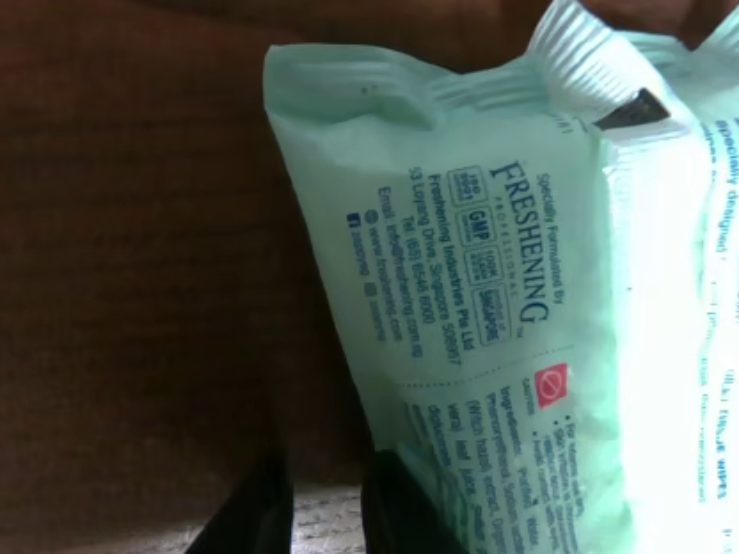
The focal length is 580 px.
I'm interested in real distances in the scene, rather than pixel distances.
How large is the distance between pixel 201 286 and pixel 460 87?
1.88 inches

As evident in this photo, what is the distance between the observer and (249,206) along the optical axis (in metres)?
0.088

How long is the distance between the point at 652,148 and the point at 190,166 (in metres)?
0.062

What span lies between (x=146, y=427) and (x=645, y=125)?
0.083 meters

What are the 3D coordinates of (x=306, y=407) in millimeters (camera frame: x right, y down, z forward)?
(-11, 22, 96)

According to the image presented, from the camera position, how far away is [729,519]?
0.092 meters

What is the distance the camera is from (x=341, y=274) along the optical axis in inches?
2.95

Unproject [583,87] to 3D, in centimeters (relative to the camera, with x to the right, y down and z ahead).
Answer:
(2.8, -2.5, 7.8)

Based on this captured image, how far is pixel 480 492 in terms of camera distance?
3.05 inches

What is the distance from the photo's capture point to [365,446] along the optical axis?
101 mm

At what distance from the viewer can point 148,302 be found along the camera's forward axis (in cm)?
8.6

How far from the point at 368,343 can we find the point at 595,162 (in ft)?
0.119

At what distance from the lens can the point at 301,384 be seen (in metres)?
0.095

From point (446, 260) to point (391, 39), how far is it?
0.039 m

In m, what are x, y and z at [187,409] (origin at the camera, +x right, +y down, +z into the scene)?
(-0.029, 0.021, 0.090)

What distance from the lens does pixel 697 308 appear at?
82 mm

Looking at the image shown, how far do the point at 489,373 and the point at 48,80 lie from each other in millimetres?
72

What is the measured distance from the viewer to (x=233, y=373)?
91mm
